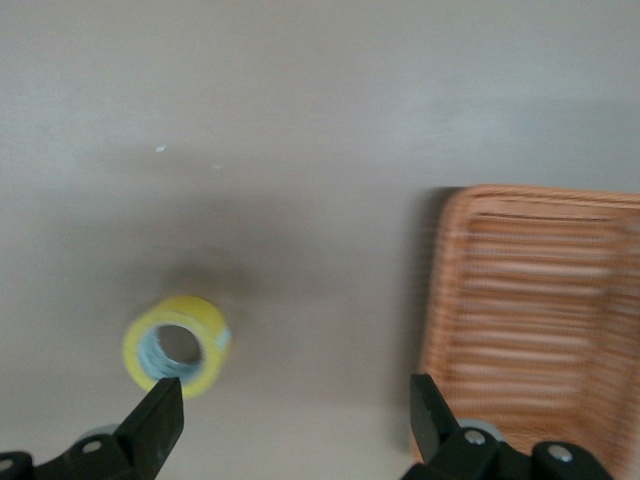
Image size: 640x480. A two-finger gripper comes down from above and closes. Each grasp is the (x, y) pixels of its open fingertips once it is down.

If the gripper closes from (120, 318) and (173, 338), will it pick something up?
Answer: Yes

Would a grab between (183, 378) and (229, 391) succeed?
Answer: No

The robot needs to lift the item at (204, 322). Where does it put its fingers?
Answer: [[138, 307], [168, 329]]

